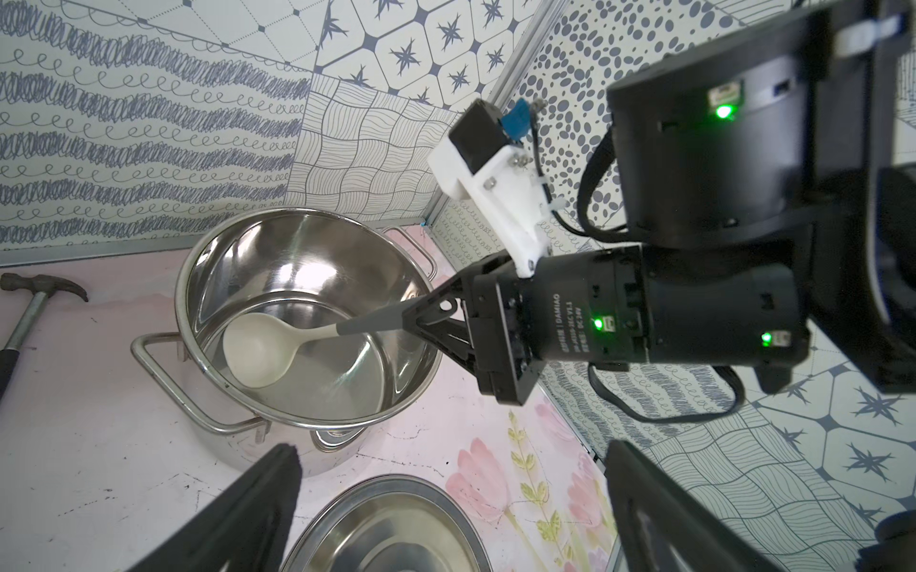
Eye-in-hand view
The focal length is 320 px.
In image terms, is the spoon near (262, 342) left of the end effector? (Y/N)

Y

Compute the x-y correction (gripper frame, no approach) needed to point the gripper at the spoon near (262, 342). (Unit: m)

left by 0.210m / down by 0.132m

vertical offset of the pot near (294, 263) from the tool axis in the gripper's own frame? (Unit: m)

down by 0.098m

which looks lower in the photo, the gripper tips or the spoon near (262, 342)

the gripper tips

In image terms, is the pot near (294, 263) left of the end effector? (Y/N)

Y

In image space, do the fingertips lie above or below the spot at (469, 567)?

above

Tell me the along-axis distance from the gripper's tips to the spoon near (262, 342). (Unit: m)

0.225m

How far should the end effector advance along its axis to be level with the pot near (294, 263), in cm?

34.9cm

